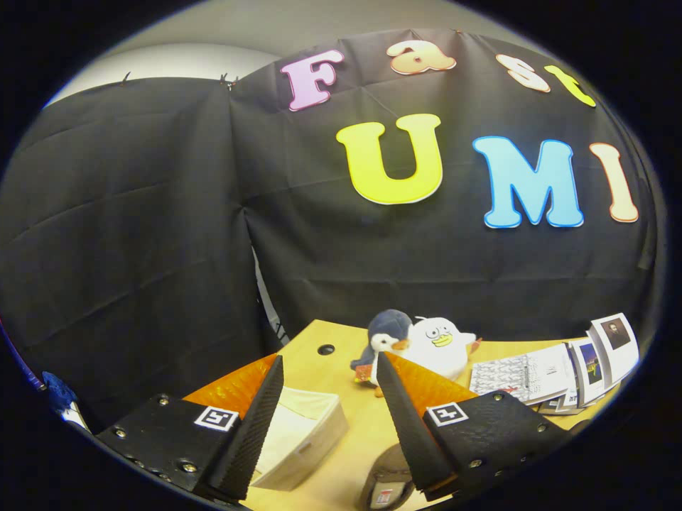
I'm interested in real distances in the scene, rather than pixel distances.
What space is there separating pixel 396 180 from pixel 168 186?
2.732 feet

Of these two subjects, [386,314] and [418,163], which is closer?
[386,314]

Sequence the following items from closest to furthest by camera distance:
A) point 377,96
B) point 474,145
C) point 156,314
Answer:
point 474,145
point 377,96
point 156,314

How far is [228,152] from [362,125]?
2.012ft

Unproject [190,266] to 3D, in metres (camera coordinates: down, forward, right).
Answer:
(0.045, 0.795, -0.599)

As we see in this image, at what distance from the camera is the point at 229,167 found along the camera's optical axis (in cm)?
88.3

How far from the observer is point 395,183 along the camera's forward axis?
0.664m

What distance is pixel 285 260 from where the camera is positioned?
3.087ft

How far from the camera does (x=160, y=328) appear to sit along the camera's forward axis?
2.221ft

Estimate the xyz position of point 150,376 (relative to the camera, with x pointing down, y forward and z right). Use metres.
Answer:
(0.581, 0.595, -0.801)

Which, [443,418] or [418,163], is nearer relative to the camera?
[443,418]

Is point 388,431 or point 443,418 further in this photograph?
point 388,431

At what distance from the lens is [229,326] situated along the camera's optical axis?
3.079 feet

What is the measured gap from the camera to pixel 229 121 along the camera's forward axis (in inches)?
32.61

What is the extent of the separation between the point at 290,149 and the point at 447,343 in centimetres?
87.5

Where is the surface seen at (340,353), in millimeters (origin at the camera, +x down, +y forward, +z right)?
(333, 640, 2)

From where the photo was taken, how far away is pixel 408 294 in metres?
0.732

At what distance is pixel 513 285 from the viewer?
560 millimetres

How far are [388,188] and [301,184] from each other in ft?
1.059

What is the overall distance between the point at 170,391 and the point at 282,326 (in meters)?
0.713

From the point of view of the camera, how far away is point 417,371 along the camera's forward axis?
0.365ft

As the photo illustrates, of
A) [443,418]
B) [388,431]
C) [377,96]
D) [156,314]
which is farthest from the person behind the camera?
[156,314]

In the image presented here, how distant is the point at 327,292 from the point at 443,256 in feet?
1.483
